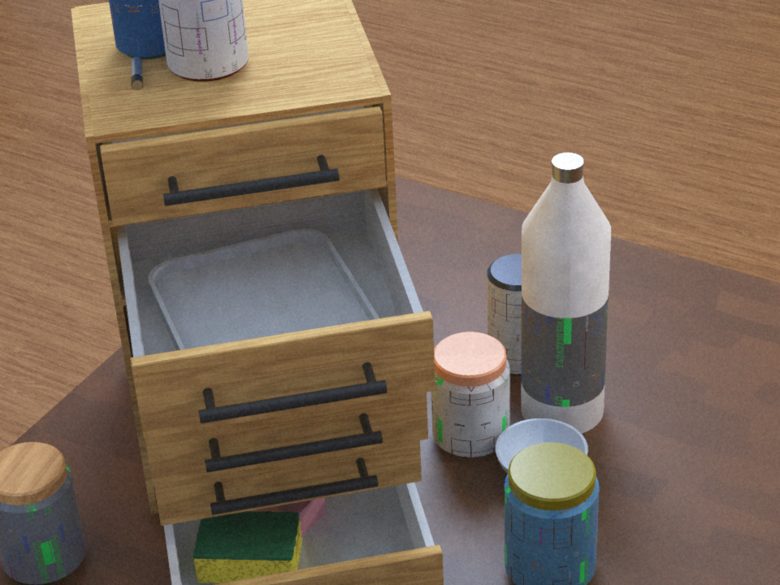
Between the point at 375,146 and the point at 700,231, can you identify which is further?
the point at 700,231

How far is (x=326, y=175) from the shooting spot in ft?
4.775

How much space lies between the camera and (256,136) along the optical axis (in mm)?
1459

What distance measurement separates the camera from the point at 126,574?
163.3cm

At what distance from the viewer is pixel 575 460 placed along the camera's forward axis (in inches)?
61.05

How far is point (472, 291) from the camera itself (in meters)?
1.982

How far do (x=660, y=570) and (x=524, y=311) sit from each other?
0.293m

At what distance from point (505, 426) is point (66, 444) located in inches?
18.37

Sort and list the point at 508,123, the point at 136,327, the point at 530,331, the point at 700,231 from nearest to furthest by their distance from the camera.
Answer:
the point at 136,327
the point at 530,331
the point at 700,231
the point at 508,123

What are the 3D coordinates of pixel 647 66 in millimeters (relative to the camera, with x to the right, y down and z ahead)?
(621, -545, 4061)

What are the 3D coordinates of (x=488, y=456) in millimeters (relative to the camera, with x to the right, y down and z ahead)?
(102, 170, 1748)

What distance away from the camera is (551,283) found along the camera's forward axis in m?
1.656

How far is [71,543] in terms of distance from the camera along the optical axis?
63.54 inches

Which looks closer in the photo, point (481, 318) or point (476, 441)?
point (476, 441)

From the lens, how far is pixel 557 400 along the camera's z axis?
5.712ft

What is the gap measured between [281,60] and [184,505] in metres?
0.415

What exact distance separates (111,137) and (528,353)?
514 millimetres
